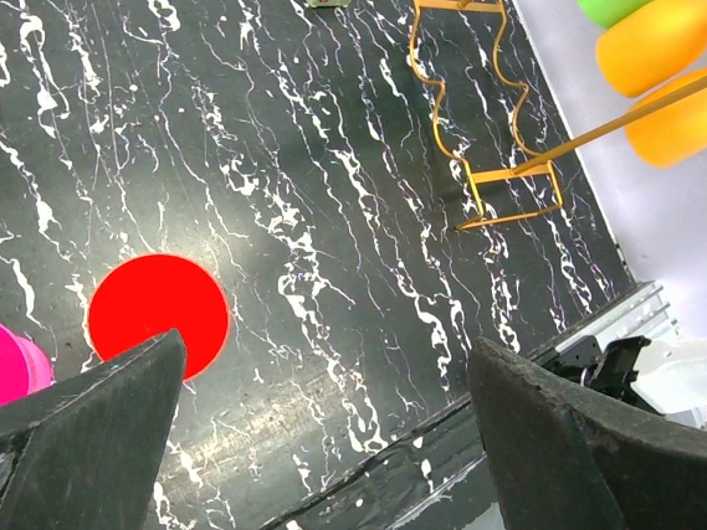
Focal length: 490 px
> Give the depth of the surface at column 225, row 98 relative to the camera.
roughly 518 mm
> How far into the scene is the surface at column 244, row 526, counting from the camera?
roughly 441 mm
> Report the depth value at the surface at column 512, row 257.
roughly 666 mm
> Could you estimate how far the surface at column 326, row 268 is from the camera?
roughly 534 mm
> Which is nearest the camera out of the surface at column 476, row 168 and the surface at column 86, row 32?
the surface at column 86, row 32
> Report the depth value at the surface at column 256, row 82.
roughly 538 mm
